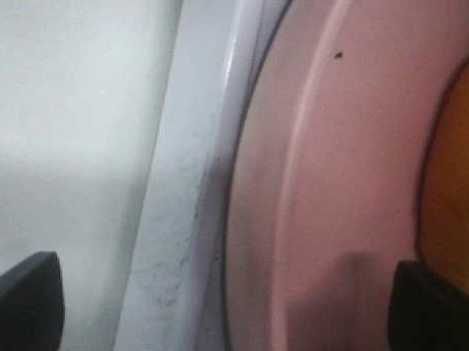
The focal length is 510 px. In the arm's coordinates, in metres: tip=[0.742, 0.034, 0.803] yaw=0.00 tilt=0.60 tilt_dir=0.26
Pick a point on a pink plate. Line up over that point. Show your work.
Pink plate: at (388, 14)
Spot straight below the gripper: (227, 291)
Error right in the picture ≈ 0.051 m
Error up in the picture ≈ 0.066 m
Picture right, in the arm's axes = (cos(yaw), sin(yaw)) = (cos(0.00), sin(0.00)) = (1.000, 0.000)
Picture up, in the arm's axes = (-sin(yaw), cos(yaw)) = (0.000, 1.000)
Move = error right · picture right + error up · picture up = 0.051 · (1.000, 0.000) + 0.066 · (0.000, 1.000) = (0.051, 0.066) m
Target = tip + move = (0.742, 0.034) + (0.051, 0.066) = (0.793, 0.100) m
Distance to move = √(0.051² + 0.066²) = 0.083 m
Lined up already (within 0.02 m)? 0.083 ≥ 0.02, so no
